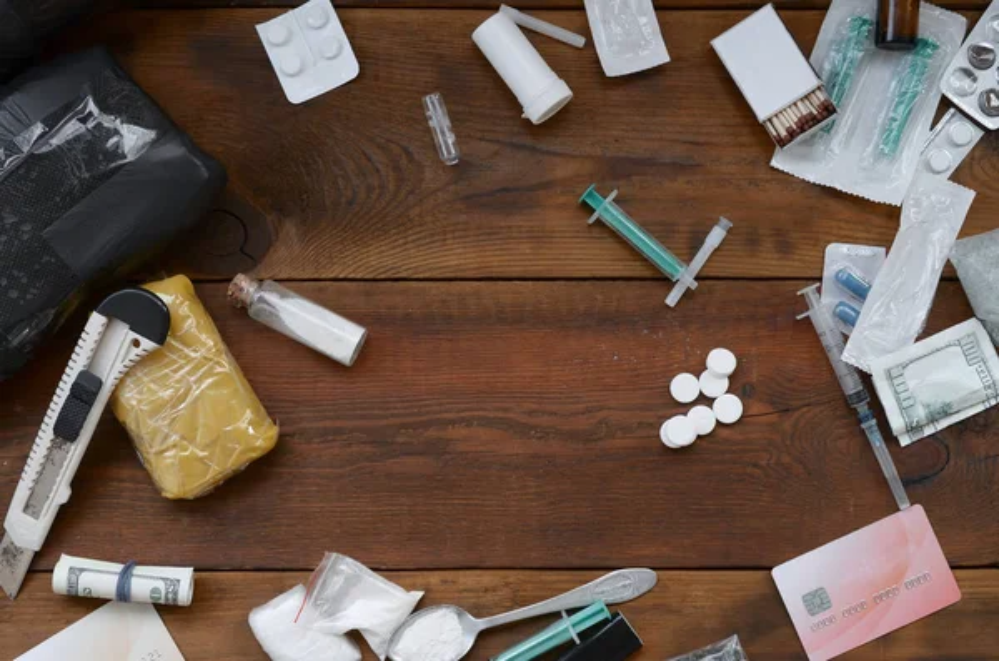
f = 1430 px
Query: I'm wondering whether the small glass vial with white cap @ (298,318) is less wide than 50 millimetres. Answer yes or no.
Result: yes
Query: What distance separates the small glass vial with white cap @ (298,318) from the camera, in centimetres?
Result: 72.0 centimetres
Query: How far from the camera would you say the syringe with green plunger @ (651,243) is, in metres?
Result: 0.726 metres
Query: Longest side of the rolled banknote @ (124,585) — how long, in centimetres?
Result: 7.1 centimetres
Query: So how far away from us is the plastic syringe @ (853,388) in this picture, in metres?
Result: 0.728 metres
